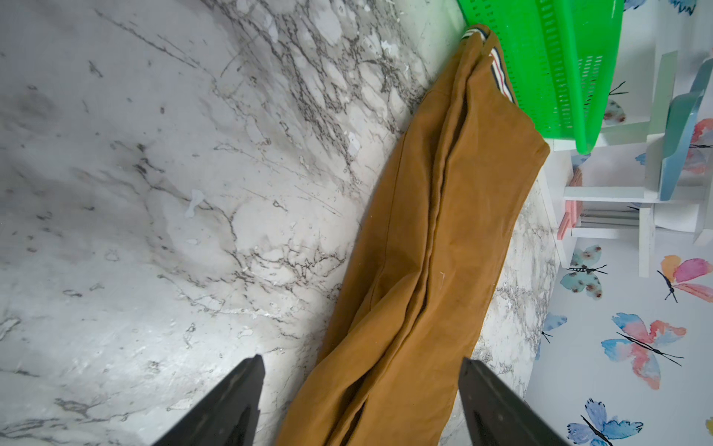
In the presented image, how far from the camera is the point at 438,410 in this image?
11.39 inches

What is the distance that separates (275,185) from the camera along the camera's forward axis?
0.171m

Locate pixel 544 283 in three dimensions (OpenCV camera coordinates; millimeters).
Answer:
(473, 132, 638)

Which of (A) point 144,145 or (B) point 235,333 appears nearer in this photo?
(A) point 144,145

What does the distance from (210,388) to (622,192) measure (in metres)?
0.768

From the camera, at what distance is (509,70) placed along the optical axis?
304mm

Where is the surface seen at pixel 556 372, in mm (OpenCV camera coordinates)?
(528, 364, 671)

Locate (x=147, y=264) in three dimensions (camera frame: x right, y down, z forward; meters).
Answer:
(-0.112, 0.018, 0.132)

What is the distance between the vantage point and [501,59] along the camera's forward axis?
0.926 ft

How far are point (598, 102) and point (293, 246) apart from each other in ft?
1.587

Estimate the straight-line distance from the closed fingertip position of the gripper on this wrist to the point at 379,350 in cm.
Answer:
9.3

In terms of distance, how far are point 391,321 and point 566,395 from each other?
2.527 feet

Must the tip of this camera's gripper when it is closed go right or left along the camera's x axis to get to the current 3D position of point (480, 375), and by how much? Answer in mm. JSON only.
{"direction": "right", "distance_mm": 38}

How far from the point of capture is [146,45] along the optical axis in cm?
12.2

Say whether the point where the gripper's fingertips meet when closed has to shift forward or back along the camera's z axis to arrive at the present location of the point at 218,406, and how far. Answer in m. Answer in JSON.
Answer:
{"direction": "back", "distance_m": 0.026}

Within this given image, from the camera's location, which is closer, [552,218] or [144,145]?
[144,145]

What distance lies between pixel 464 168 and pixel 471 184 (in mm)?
21

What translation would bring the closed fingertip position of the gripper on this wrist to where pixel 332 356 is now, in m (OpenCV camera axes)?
(-0.019, 0.034, 0.080)

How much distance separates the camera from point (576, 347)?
2.192ft

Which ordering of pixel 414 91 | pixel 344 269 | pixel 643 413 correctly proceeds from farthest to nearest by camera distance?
pixel 643 413 → pixel 414 91 → pixel 344 269

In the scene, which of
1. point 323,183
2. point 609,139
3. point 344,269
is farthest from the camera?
point 609,139

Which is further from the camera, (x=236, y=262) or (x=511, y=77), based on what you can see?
(x=511, y=77)

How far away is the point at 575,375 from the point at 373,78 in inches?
33.33

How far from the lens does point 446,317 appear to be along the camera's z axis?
27.8 centimetres

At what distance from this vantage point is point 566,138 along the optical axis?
0.347m

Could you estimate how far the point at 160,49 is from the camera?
12.6 cm

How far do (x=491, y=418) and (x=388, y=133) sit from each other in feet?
0.683
